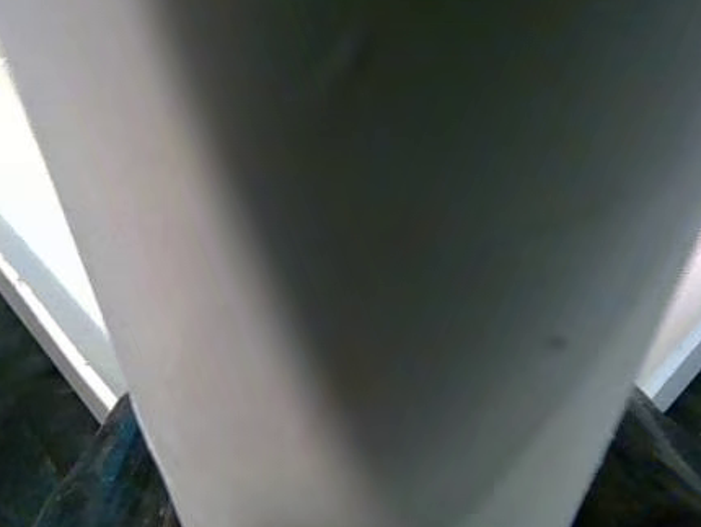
Find the depth of the leg located at column 385, row 261. Reply in plain English. Answer: From the lens, the leg located at column 385, row 261 is about 1.9 inches away.
What depth would a depth sensor at the camera report for pixel column 626, row 467? Reply in plain English. Answer: Pixel column 626, row 467 has a depth from the camera of 2.5 inches.
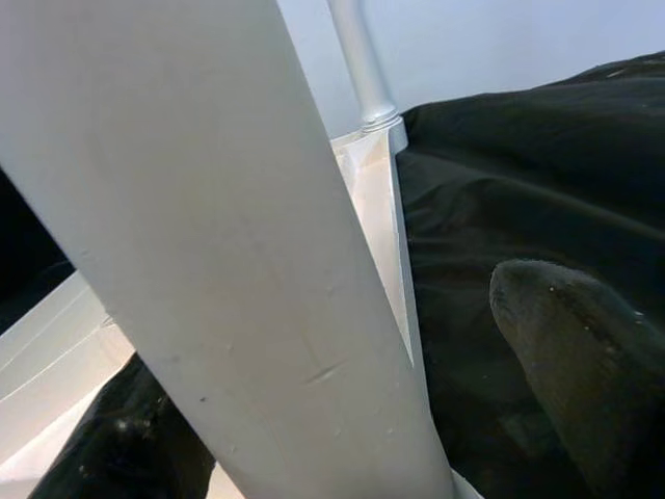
Find the depth of pixel column 255, row 440. Reply in plain English. Answer: From the lens, pixel column 255, row 440 is about 2.5 inches away.
What depth would a depth sensor at the camera report for the leg located at column 219, row 239? Reply in plain English. Answer: The leg located at column 219, row 239 has a depth from the camera of 2.2 inches.
